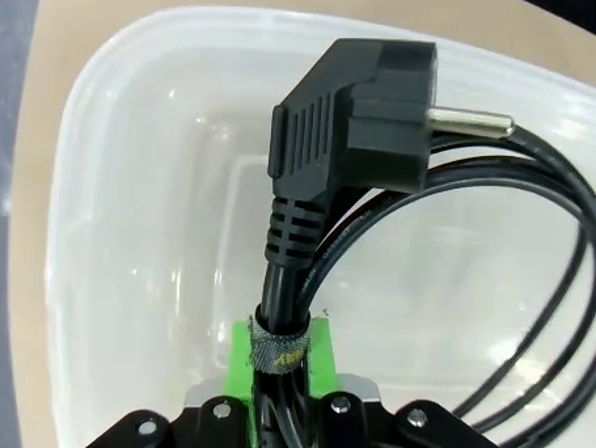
Question: Work out how far the spot at (22, 277) is from the plug located at (351, 122).
Answer: 22.3 centimeters

Question: From the camera's viewpoint, is the spot at (387, 318) closer in than the spot at (465, 68)?
Answer: no

Question: Nearer to camera: the spot at (134, 84), or the spot at (22, 277)?
Answer: the spot at (134, 84)

Question: Is the spot at (246, 51) farther from the camera than the plug located at (351, 122), or is it the other way around?
Answer: the spot at (246, 51)

Question: Does the spot at (491, 404) fall at a range of less than 11 centimeters from the camera?
Answer: no

Question: The spot at (491, 404) to the spot at (246, 51), how far?
Answer: 26.2 centimeters

Question: What's the camera's distance to the spot at (512, 109)?
Answer: 15.4 centimeters

